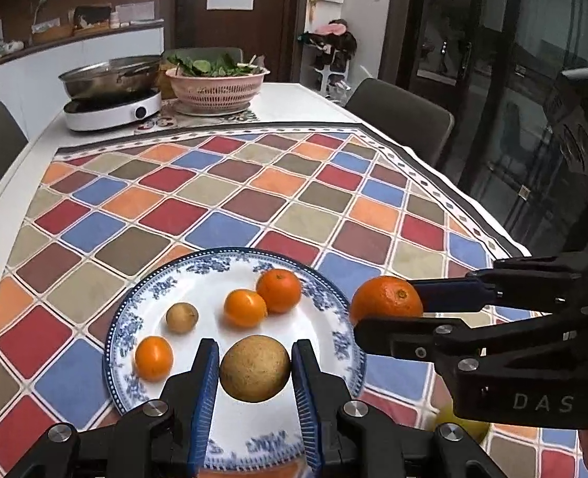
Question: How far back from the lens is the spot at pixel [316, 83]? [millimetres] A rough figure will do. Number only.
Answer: 2123

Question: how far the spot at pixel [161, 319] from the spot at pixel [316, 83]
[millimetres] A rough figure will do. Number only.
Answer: 2225

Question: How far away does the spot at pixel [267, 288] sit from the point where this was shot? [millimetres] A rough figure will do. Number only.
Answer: 279

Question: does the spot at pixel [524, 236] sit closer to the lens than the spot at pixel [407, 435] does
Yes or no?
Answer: No.

